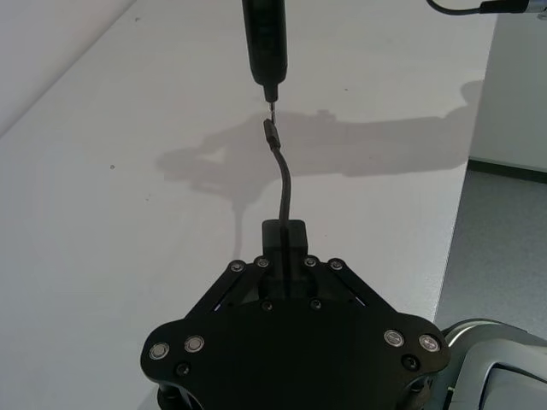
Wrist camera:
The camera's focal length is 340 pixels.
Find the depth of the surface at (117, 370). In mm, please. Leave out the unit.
282
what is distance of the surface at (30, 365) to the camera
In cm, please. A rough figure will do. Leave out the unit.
29
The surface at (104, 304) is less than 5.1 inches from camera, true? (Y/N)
N
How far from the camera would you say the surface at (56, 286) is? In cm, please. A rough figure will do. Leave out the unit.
33
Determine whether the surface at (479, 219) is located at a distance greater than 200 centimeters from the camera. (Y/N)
N
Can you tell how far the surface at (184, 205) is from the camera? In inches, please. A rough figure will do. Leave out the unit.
14
